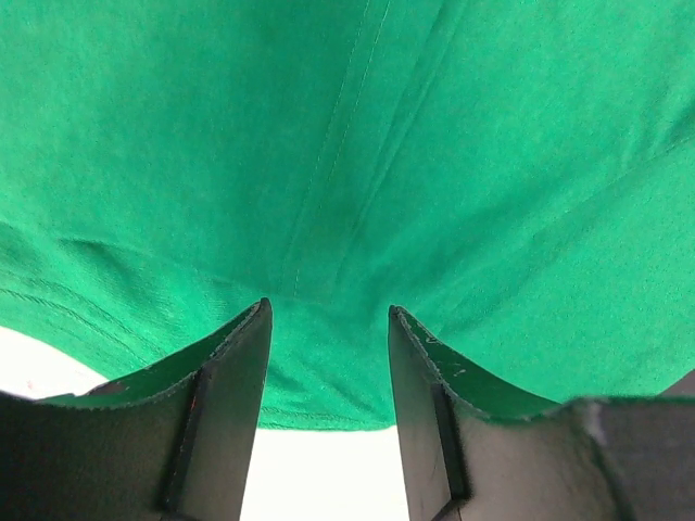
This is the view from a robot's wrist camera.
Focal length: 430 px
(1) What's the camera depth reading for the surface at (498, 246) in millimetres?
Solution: 176 mm
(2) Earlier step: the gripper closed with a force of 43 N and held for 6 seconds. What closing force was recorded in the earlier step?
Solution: 43 N
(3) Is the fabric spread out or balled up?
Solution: Spread out, with some creases
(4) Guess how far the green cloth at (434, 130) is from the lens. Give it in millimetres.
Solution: 147 mm
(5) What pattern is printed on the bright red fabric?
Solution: The fabric is green, not red, and no printed pattern can be seen on it.
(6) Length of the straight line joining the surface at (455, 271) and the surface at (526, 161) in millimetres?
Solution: 51 mm
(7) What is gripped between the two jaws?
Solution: Nothing
